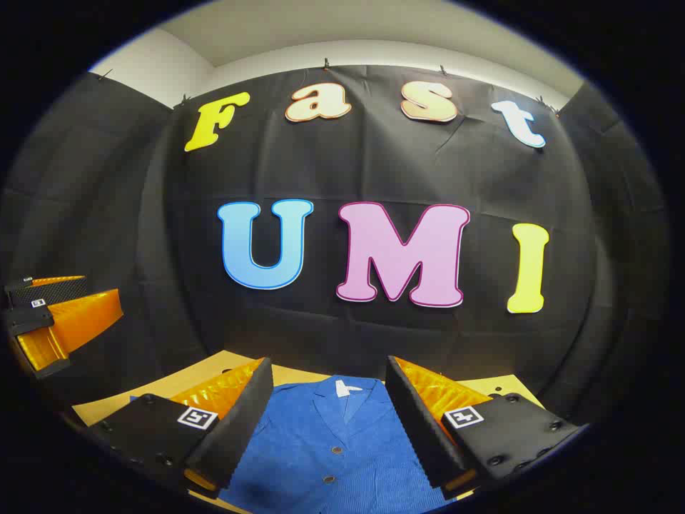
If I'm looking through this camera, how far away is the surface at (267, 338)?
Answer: 71 cm
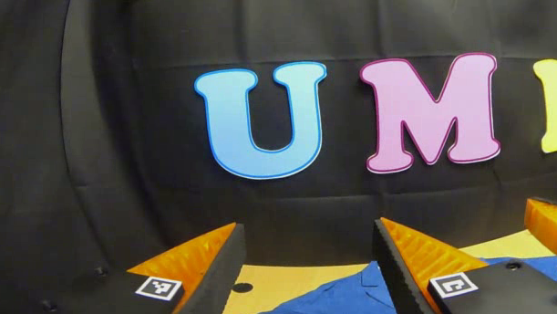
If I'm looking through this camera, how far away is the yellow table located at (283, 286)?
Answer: 69 cm
